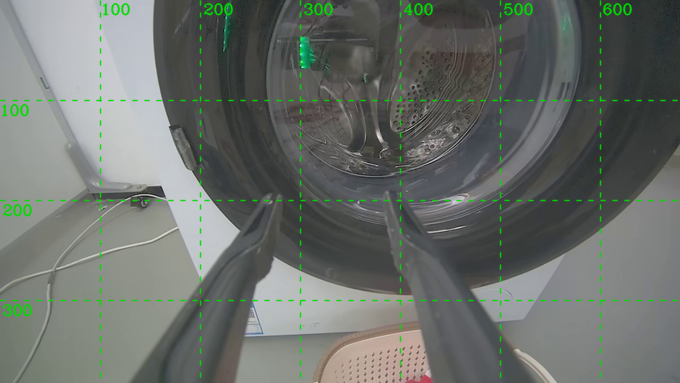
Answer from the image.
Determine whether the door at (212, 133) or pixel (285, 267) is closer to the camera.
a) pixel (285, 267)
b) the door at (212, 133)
b
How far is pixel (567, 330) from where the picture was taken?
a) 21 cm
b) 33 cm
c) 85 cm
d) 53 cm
d
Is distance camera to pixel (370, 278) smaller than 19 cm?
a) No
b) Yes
a
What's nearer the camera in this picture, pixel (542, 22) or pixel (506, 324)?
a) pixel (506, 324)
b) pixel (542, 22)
b
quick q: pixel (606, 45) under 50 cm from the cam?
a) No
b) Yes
b
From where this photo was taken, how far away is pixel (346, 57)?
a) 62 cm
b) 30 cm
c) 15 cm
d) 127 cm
b
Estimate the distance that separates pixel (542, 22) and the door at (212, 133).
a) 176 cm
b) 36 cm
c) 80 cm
b
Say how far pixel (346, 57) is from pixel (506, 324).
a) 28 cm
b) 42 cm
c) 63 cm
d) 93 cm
c
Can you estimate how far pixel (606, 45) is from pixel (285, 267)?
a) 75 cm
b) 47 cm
b
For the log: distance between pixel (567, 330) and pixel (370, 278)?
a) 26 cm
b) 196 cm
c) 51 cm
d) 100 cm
c
